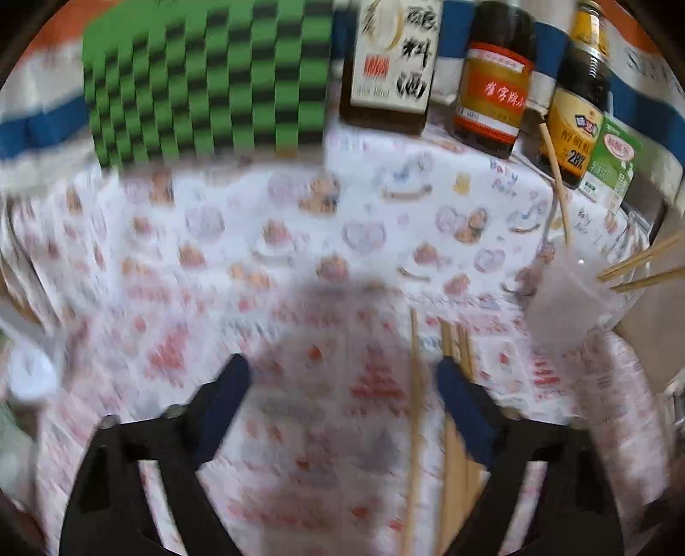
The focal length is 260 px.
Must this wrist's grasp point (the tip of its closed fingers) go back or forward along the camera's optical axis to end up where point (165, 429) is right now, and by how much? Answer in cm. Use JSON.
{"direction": "back", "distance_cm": 7.5}

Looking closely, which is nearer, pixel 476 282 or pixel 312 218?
pixel 312 218

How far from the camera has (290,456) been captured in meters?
0.144

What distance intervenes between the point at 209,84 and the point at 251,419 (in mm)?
215

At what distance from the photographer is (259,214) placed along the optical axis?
19.2cm

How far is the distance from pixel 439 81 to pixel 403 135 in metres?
0.080

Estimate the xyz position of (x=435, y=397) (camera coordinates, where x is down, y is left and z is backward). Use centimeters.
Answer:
(8.7, -7.3, -18.2)

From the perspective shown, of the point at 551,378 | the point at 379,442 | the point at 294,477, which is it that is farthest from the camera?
the point at 551,378

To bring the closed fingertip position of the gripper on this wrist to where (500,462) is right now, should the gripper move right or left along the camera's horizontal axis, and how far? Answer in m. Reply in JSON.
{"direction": "right", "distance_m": 0.042}

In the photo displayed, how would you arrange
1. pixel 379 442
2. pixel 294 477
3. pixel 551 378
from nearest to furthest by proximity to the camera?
pixel 294 477, pixel 379 442, pixel 551 378

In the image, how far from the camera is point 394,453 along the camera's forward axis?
14.9 cm

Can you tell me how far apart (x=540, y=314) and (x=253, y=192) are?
299 mm

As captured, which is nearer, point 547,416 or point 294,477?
point 294,477

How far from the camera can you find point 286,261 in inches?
9.04

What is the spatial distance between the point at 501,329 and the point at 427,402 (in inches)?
4.89

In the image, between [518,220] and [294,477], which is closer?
[294,477]

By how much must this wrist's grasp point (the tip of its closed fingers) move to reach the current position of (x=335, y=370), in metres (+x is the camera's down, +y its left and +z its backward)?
(0.031, 0.004, -0.065)

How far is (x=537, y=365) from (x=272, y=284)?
11.08 inches

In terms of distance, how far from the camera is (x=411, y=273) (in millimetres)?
246

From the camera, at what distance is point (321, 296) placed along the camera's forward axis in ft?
0.823

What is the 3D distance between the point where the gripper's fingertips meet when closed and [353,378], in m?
0.072

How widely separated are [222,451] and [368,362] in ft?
0.427

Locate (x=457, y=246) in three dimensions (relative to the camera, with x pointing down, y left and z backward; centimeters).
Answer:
(-3.5, -10.6, -22.2)

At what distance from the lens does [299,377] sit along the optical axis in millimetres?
188

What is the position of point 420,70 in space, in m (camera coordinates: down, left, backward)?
(-0.157, -0.058, -0.137)

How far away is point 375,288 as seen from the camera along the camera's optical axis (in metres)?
0.257

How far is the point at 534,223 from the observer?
201mm
